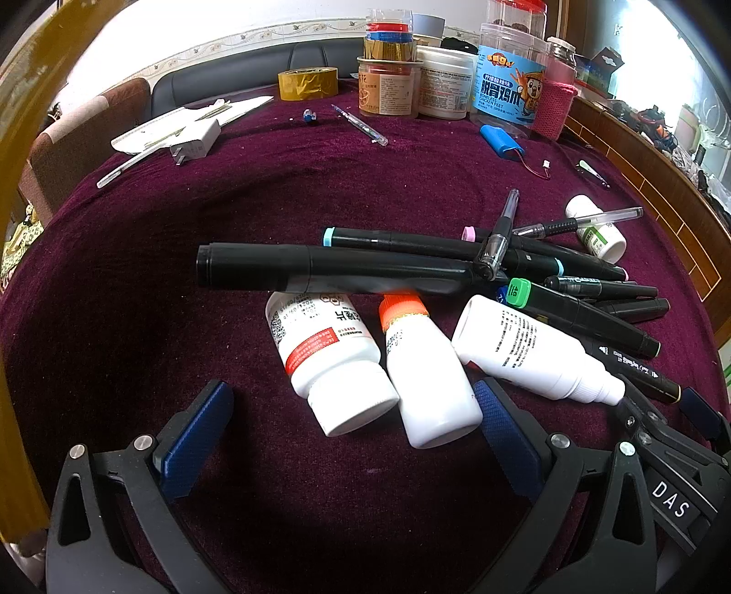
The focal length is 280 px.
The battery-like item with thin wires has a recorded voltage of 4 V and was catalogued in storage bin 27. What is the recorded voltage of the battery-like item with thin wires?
4 V
Estimate the distance from the camera to the blue battery pack @ 500,140. No need to be exact. Reply in plain English.
Roughly 0.25m from the viewpoint.
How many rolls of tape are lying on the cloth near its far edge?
There is one roll of tape.
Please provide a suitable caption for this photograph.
A robotic gripper is positioned over a cloth-covered table holding markers, pens and small plastic bottles.
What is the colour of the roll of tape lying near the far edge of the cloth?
Yellowish gold
If you measured from the camera, would the orange-capped bottle @ 425,375 or the blue cartoon label @ 510,87 be closer? Reply in plain English.
The orange-capped bottle, I think.
